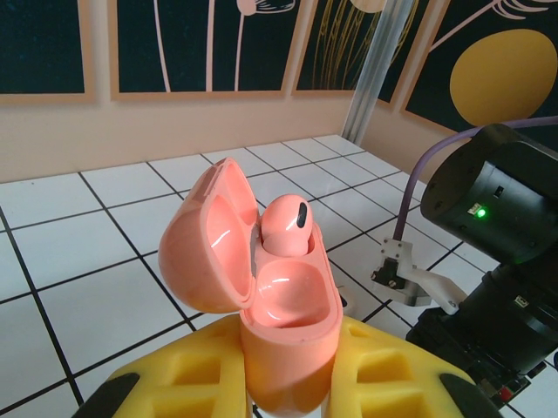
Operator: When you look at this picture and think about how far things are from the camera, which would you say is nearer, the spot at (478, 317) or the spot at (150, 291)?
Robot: spot at (478, 317)
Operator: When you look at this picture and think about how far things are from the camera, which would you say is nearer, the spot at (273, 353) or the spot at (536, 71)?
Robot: spot at (273, 353)
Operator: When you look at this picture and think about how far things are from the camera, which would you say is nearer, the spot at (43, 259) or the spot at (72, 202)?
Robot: spot at (43, 259)
